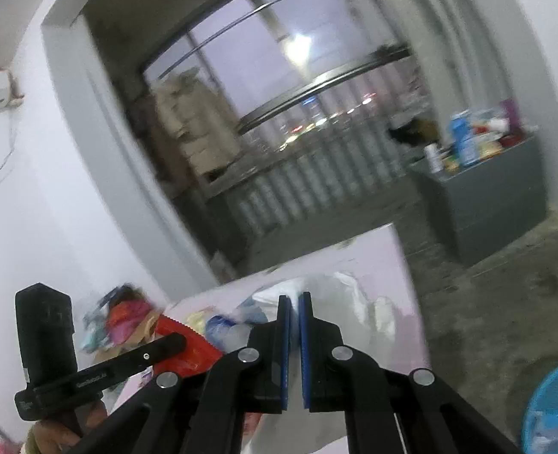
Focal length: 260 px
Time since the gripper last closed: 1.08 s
nearer the camera? the floor @ (x=487, y=299) or the point @ (x=196, y=352) -> point @ (x=196, y=352)
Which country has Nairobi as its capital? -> Kenya
Estimate the distance from the camera to the grey cabinet @ (x=491, y=209). Measure in centimetres. -> 75
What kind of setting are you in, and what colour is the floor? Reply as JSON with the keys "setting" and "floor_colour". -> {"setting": "indoor room", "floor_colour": "grey"}
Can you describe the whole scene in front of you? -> You are looking at a tilted view of a room with a large window and a railing, with lights showing in the glass. A pale surface in the middle holds a crumpled white item and other clutter, and a grey unit to the right has assorted things on top. Black gripper parts and a blue strip are in the foreground.
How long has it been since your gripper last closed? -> It has been 1.08 s since the gripper last closed.
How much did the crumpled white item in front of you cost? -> I can't tell what it cost from the photo.
